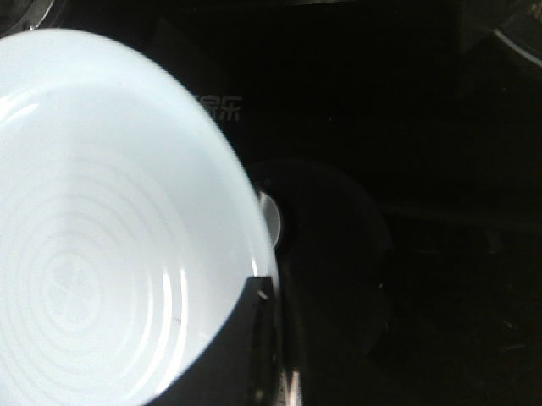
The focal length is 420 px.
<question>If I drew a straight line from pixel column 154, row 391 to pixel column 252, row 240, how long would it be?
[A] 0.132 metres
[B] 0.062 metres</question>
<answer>[B] 0.062 metres</answer>
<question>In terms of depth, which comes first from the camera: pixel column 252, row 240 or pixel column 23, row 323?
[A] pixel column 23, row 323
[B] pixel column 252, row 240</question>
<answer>[B] pixel column 252, row 240</answer>
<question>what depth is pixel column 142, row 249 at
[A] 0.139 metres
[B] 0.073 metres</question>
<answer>[A] 0.139 metres</answer>
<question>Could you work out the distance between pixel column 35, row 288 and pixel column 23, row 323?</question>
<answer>0.014 metres</answer>
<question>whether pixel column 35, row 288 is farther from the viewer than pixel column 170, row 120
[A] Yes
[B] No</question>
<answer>[A] Yes</answer>
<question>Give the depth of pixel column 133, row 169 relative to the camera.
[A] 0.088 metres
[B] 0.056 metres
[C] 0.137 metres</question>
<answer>[C] 0.137 metres</answer>
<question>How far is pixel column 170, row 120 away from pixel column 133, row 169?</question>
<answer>0.024 metres</answer>
